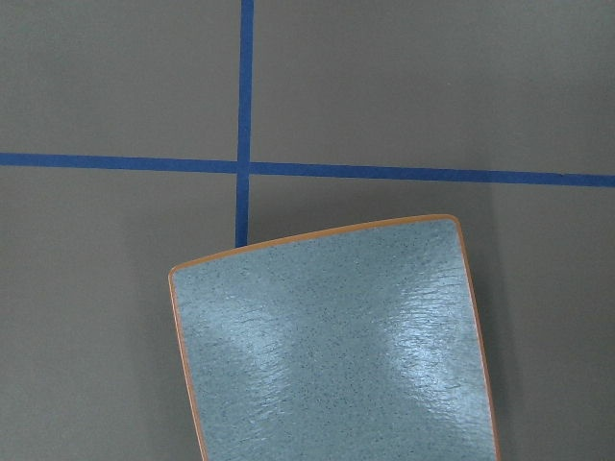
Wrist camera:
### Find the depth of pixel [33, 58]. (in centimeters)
35.9 centimeters

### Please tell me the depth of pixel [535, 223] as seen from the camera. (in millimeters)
384 millimeters

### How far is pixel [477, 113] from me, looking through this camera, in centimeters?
37.8 centimeters

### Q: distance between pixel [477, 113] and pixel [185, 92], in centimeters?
24.4 centimeters

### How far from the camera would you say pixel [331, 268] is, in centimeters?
31.4 centimeters

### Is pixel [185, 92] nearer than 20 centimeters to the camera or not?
no

